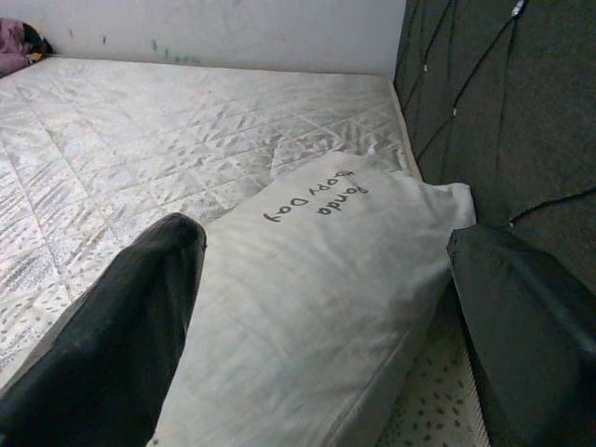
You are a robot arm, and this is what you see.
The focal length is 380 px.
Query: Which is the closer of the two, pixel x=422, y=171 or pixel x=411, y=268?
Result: pixel x=411, y=268
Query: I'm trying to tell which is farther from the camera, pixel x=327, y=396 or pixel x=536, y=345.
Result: pixel x=327, y=396
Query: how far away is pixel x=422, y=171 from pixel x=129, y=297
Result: 78.2 centimeters
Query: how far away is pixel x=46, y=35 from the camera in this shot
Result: 137.4 centimeters
